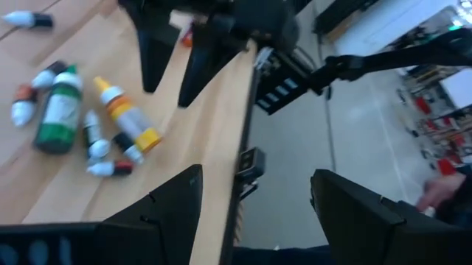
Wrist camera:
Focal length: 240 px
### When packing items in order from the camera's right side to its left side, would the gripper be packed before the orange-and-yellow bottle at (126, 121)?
yes

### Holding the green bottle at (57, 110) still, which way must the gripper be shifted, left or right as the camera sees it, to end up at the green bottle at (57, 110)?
left

